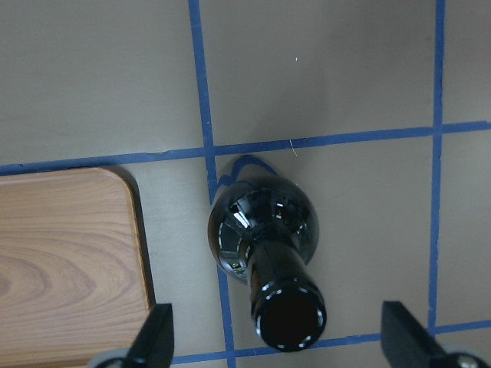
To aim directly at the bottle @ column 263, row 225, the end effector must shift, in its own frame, up.
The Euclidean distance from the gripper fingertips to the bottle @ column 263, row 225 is 5.3 cm.
